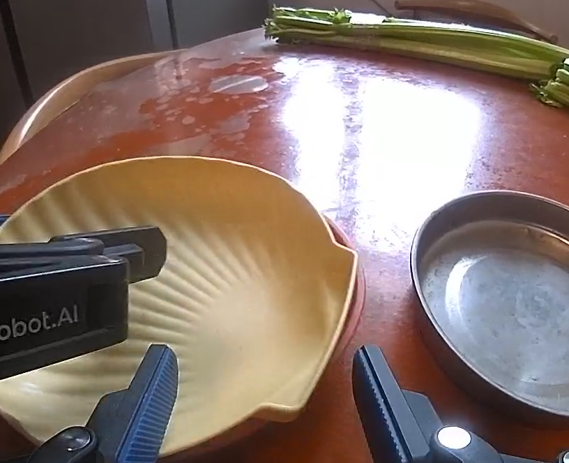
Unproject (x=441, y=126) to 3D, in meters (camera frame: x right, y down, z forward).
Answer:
(0.130, -0.087, 0.332)

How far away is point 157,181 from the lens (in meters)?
0.19

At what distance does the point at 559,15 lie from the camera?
38.95 inches

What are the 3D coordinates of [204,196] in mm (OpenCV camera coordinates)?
(-37, -16, 196)

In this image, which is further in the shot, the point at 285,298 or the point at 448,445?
the point at 285,298

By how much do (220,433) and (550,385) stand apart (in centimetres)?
13.6

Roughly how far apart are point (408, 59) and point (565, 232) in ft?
1.11

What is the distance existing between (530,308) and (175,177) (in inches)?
7.10

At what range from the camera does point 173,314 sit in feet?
0.55

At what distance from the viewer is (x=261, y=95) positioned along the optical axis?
0.39 m

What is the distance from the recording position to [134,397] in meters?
0.09

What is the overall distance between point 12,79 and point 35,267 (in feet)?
4.06

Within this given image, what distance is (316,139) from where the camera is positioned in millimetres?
314

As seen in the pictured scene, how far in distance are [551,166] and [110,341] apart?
324 mm

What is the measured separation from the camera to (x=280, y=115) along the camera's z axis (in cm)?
35.0

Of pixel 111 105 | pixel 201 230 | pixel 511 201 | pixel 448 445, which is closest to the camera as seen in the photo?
pixel 448 445

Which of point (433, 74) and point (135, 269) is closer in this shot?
point (135, 269)

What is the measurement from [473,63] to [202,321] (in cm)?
44.4

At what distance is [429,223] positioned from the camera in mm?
198

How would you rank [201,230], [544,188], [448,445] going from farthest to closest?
[544,188] > [201,230] > [448,445]

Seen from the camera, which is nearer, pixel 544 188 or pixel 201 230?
pixel 201 230

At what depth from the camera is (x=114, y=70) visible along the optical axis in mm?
622

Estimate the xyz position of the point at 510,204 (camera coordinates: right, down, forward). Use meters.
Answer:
(0.126, -0.015, 0.217)
